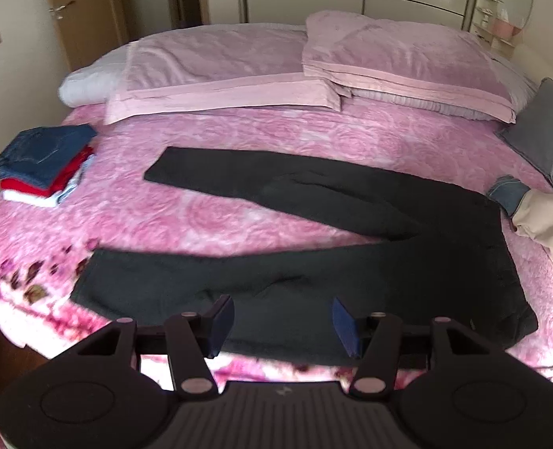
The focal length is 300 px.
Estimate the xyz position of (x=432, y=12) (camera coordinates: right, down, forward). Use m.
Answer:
(1.142, -1.586, 1.539)

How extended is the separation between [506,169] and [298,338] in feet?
2.619

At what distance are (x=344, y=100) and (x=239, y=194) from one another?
0.522 metres

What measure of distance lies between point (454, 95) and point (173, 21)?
2.999 metres

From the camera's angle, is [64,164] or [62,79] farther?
[62,79]

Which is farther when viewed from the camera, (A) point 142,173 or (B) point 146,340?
(A) point 142,173

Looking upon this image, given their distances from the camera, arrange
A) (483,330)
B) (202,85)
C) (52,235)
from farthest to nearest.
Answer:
1. (202,85)
2. (52,235)
3. (483,330)

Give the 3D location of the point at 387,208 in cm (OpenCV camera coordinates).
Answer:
(23.4, -3.4, 59.7)

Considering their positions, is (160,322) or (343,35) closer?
(160,322)

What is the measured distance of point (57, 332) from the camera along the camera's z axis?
410 mm

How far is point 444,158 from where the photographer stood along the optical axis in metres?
0.714

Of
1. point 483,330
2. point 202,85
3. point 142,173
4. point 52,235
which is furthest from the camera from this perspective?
point 202,85

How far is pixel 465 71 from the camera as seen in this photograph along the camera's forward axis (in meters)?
0.726

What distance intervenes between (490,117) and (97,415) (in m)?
1.169

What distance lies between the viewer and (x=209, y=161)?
2.325ft

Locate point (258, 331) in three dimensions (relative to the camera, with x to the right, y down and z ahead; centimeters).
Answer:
(-2.8, 15.8, 41.9)

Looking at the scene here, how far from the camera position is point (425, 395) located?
52 millimetres

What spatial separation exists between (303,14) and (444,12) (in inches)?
42.88

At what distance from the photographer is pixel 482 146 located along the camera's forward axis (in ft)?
2.476

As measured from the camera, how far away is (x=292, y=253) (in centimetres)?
49.6

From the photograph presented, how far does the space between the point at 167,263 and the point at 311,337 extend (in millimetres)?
284

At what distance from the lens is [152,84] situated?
0.789 m

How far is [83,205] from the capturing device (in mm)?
616
